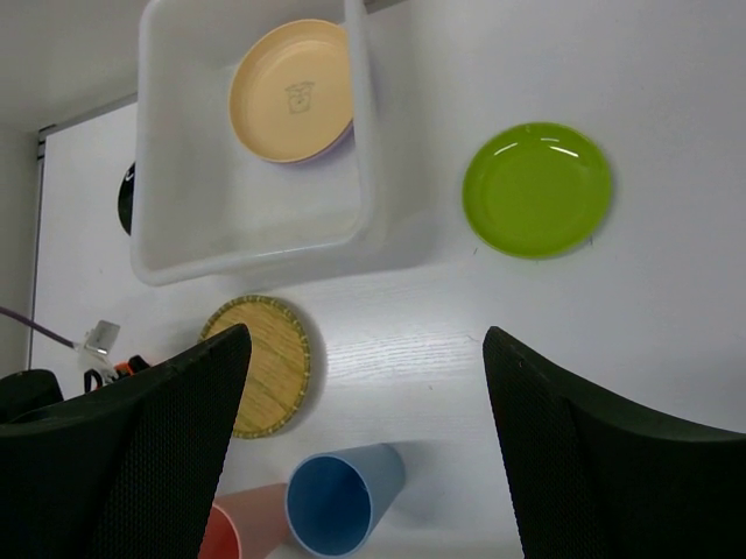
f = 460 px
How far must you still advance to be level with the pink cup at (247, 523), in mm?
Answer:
18 mm
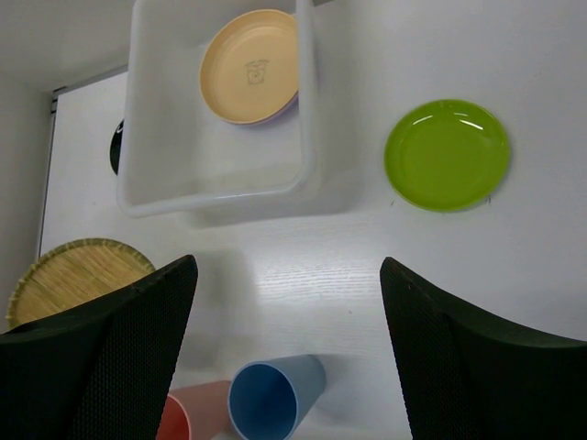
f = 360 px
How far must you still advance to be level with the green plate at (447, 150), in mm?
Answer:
293 mm
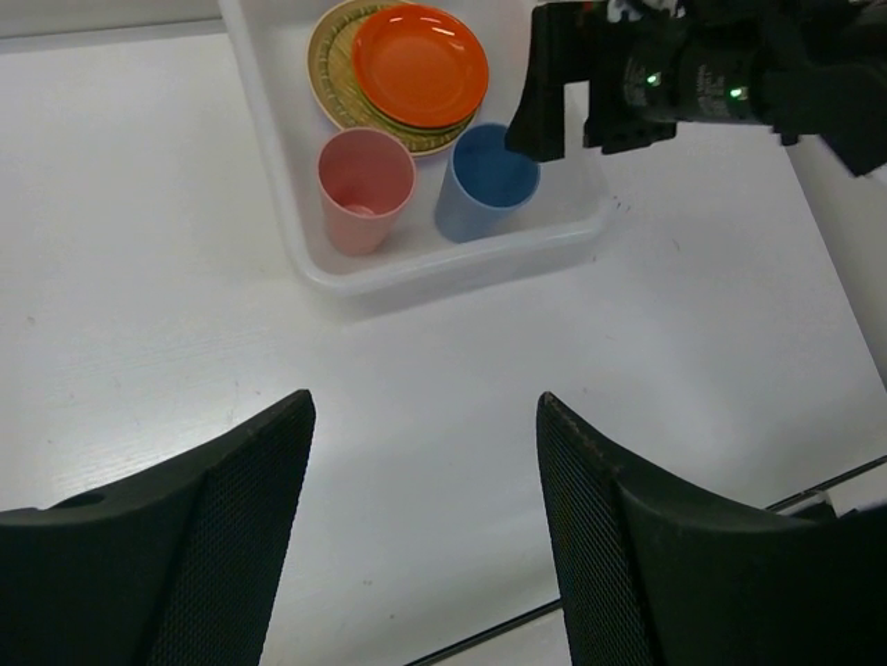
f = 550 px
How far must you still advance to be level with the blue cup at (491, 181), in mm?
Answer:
387 mm
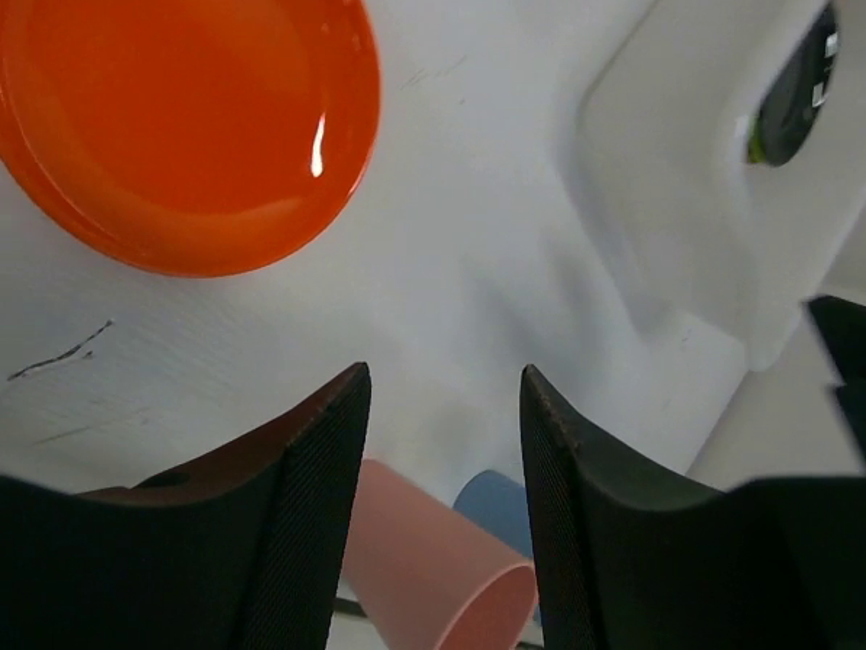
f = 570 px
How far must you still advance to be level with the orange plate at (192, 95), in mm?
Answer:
124 mm
